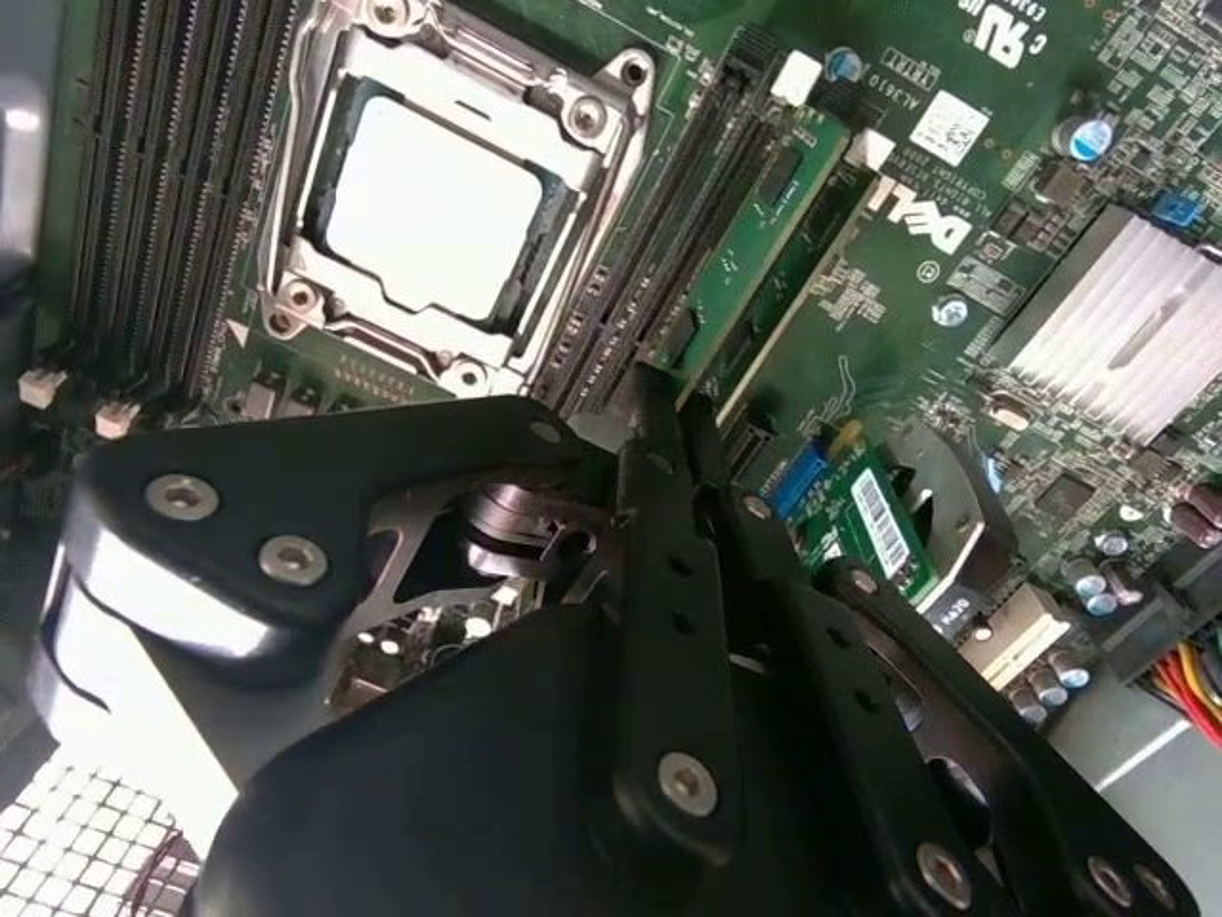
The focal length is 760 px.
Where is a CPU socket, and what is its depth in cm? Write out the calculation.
Location: (461, 170)
Endpoints: (282, 159), (603, 235)
Span in pixels = sqrt((603 - 282)**2 + (235 - 159)**2) = 330 px
True span ~ 7.7 cm
Depth = focal length * true span / span in pixels = 760 * 7.7 / 330 = 17.7 cm
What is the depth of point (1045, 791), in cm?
8.9
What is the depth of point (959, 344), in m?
0.188
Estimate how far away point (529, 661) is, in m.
0.081
